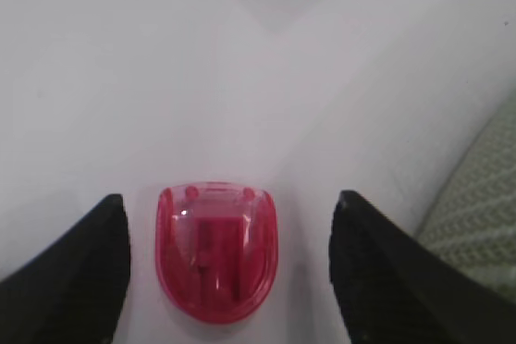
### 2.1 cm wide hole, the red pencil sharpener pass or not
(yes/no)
no

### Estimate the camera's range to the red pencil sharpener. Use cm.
About 13.6 cm.

